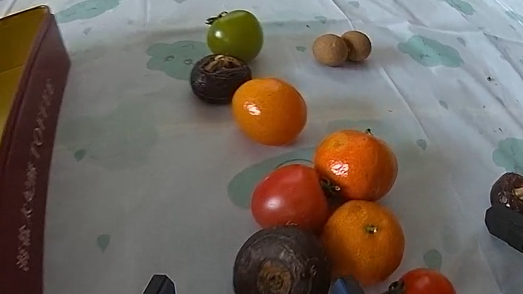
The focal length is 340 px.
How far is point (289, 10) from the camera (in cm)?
25.8
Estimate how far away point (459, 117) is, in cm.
20.9
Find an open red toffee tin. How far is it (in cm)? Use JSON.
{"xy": [23, 173], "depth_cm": 13.1}
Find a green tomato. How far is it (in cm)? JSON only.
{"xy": [234, 34], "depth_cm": 19.4}
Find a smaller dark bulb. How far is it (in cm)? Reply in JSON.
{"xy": [221, 77], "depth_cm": 18.3}
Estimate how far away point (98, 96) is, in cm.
19.6
